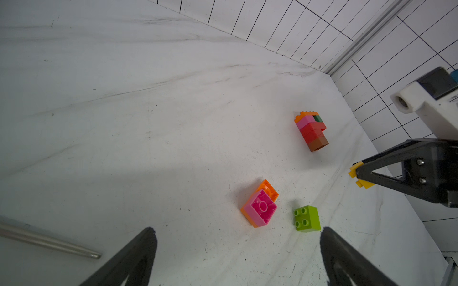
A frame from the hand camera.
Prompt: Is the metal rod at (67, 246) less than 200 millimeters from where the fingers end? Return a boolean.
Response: True

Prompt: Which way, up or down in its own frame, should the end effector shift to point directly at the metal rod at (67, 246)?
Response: Down

